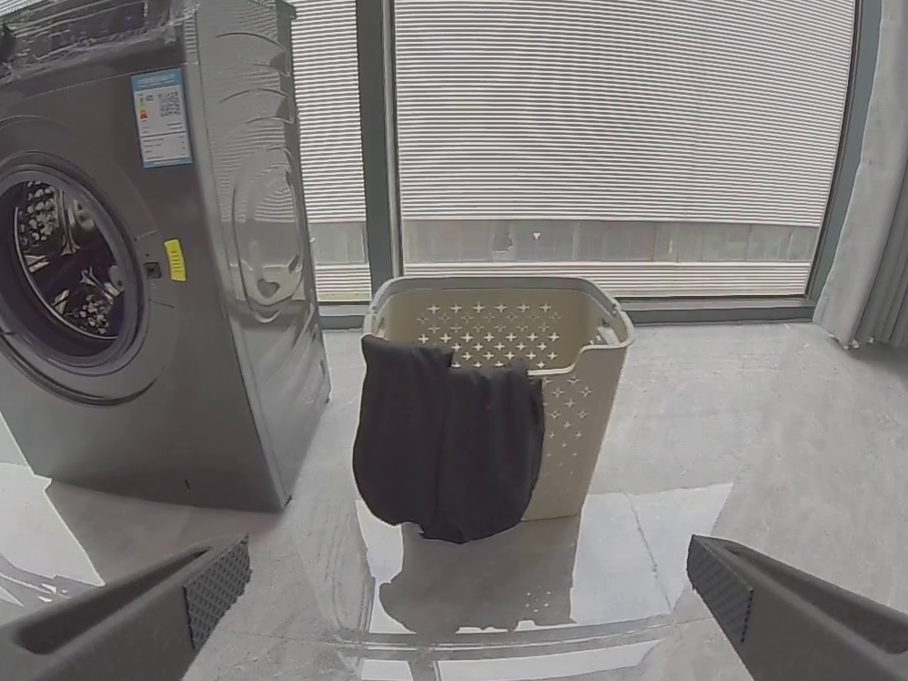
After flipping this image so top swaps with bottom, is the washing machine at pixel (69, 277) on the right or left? left
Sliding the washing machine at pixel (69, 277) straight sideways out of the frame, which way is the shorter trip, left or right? left
